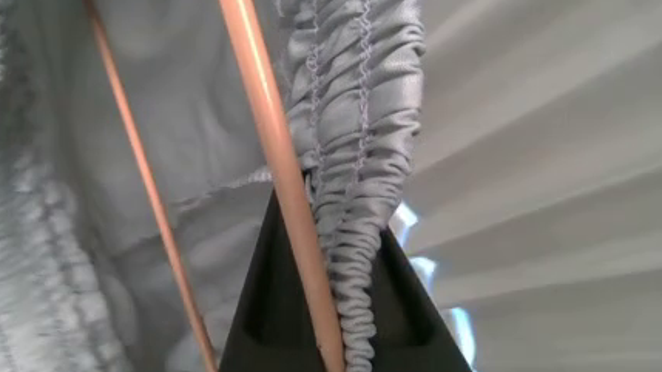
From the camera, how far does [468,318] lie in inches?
54.83

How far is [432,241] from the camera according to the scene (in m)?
1.38

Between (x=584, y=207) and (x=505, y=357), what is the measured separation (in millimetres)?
492

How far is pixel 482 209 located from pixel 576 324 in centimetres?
33.1

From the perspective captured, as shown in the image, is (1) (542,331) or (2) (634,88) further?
(1) (542,331)

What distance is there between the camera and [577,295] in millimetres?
1151

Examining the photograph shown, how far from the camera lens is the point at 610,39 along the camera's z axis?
0.98 metres

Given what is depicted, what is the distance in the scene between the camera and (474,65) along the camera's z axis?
1.20 meters

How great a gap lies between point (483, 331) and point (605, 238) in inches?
17.06

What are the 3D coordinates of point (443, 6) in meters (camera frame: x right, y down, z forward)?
(0.257, -0.415, 1.205)

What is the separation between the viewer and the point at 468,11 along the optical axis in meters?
1.16

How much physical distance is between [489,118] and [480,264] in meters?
0.38

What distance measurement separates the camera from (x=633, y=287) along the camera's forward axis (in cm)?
106.6

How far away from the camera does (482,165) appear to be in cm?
125.1

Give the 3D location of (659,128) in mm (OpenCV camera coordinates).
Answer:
(587, -101, 963)

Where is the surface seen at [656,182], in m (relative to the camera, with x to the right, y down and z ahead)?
(0.599, -0.004, 0.987)

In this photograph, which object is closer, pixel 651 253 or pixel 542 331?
pixel 651 253

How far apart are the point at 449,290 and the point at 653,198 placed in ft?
1.81

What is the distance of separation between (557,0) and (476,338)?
868mm

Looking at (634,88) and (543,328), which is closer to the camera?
(634,88)

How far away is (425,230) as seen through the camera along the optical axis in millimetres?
1410
